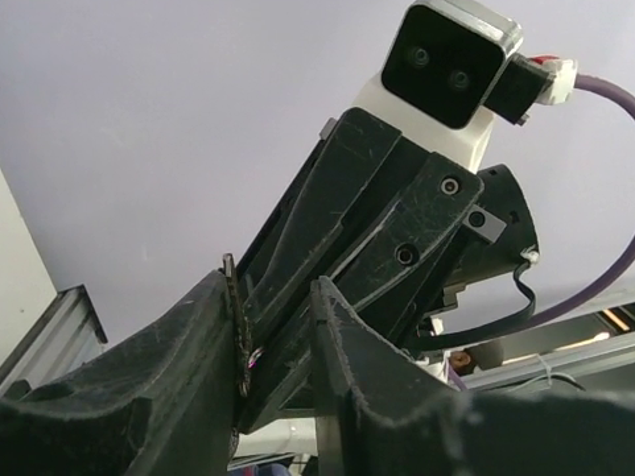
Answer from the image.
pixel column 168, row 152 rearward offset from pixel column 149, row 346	63.2 cm
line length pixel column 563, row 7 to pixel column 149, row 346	78.8 cm
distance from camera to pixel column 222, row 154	73.5 cm
